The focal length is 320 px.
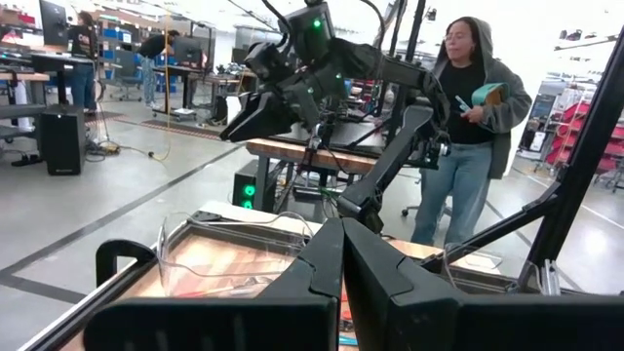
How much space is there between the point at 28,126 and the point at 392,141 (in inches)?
166.66

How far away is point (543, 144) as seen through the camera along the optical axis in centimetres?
519.8

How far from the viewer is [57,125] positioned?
2897 millimetres

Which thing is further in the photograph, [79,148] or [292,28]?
[79,148]

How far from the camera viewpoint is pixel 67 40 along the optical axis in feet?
12.081

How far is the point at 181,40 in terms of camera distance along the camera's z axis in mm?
5065

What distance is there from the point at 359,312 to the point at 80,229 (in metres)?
2.726

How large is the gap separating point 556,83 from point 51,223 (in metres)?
6.455

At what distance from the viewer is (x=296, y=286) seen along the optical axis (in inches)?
2.41

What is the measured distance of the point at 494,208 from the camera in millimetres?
3663

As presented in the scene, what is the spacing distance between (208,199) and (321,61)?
9.078 ft

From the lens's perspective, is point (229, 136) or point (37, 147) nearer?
point (229, 136)

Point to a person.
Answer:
[468,117]

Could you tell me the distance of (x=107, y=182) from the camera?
2.997 metres

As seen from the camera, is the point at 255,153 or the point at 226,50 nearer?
the point at 255,153

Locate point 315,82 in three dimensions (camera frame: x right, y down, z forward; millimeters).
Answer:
(2, -143, 472)

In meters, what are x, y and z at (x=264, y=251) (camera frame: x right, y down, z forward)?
(-0.107, 0.158, 0.684)

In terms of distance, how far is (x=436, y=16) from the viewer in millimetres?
4565
